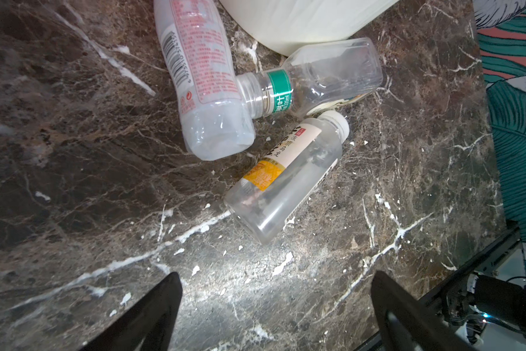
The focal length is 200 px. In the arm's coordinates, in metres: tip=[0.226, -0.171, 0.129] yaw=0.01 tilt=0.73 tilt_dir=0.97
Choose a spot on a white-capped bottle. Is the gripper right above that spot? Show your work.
White-capped bottle: pixel (267, 194)
Where the gripper would land: (223, 236)
Error right in the image ≈ 0.022 m
Error up in the image ≈ 0.039 m
Image right, in the arm's axes = (cos(yaw), sin(yaw)) = (cos(0.01), sin(0.01)) = (1.000, 0.010)
Image up, in the arm's axes = (-sin(yaw), cos(yaw)) = (-0.010, 1.000)
Move = error right × image right + error up × image up = 0.022 × (1.000, 0.010) + 0.039 × (-0.010, 1.000) = (0.022, 0.039) m
New position = tip + move = (0.226, -0.171) + (0.022, 0.039) = (0.248, -0.132) m
Distance to move = √(0.022² + 0.039²) = 0.045 m
Lined up (within 0.02 m)? 0.045 ≥ 0.02, so no
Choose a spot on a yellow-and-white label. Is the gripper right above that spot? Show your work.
Yellow-and-white label: pixel (267, 170)
Where the gripper would land: (223, 236)
Error right in the image ≈ 0.026 m
Error up in the image ≈ 0.059 m
Image right, in the arm's axes = (cos(yaw), sin(yaw)) = (cos(0.01), sin(0.01)) = (1.000, 0.010)
Image up, in the arm's axes = (-sin(yaw), cos(yaw)) = (-0.010, 1.000)
Move = error right × image right + error up × image up = 0.026 × (1.000, 0.010) + 0.059 × (-0.010, 1.000) = (0.025, 0.059) m
New position = tip + move = (0.226, -0.171) + (0.025, 0.059) = (0.251, -0.112) m
Distance to move = √(0.025² + 0.059²) = 0.064 m
Lined up (within 0.02 m)? 0.064 ≥ 0.02, so no
